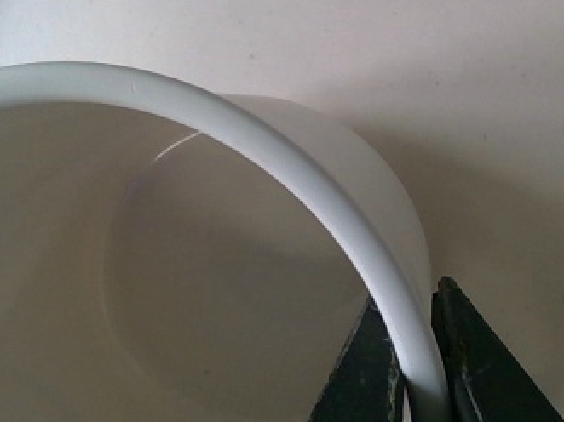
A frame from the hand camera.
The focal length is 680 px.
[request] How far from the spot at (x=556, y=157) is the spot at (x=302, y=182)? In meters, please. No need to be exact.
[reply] 0.10 m
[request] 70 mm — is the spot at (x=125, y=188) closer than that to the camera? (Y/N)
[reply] N
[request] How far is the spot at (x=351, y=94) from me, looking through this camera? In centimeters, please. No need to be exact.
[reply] 17 cm
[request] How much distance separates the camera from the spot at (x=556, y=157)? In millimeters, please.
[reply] 156 mm
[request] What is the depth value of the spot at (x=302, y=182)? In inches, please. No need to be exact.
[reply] 3 in
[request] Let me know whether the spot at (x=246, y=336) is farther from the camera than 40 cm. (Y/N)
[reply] N
